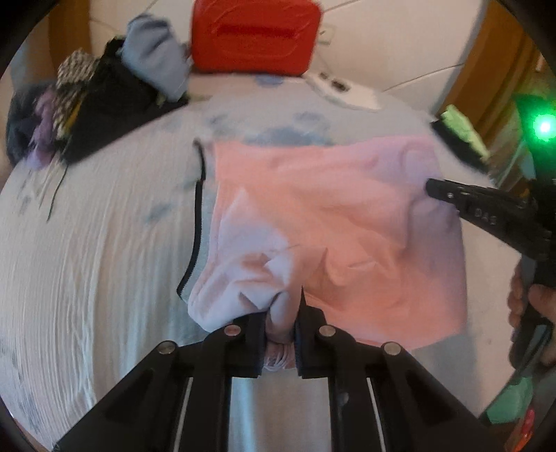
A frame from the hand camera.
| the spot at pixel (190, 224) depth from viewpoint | 19.4 cm |
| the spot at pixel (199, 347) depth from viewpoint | 7.2 cm |
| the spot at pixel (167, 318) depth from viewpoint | 14.9 cm |
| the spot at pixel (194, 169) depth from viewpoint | 22.9 cm |
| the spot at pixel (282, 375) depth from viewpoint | 14.2 cm |
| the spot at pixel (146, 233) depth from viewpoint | 18.0 cm |
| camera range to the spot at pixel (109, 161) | 21.7 cm |
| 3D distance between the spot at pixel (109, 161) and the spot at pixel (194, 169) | 14.2 cm |
